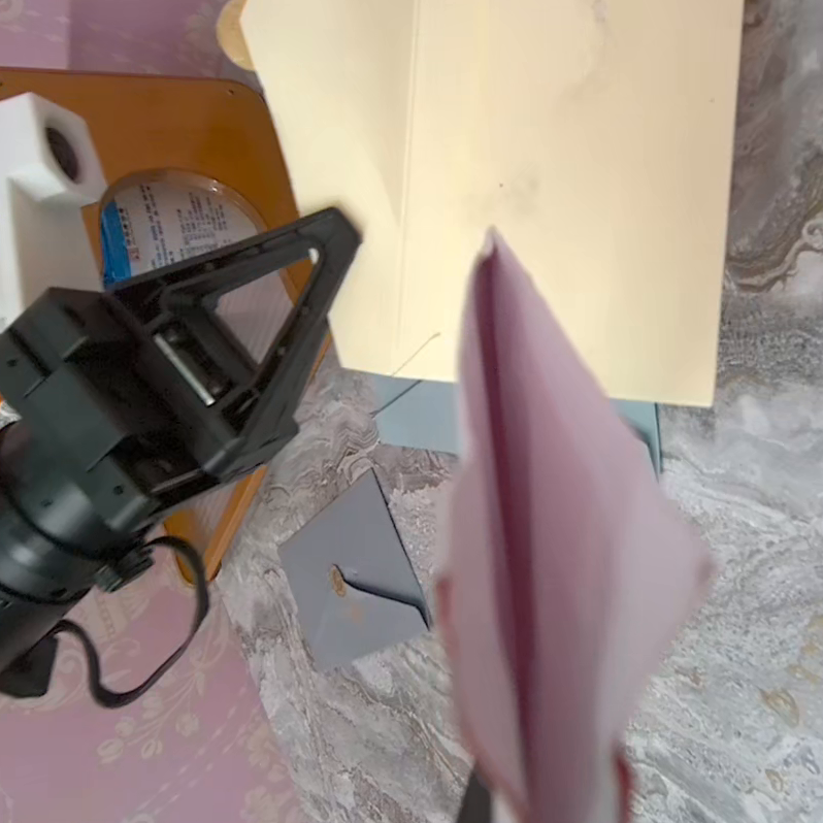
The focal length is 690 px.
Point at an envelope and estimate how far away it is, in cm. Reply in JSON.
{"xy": [539, 44], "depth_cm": 23.0}
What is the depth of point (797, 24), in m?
0.221
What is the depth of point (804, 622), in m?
0.260
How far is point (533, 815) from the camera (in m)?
0.073
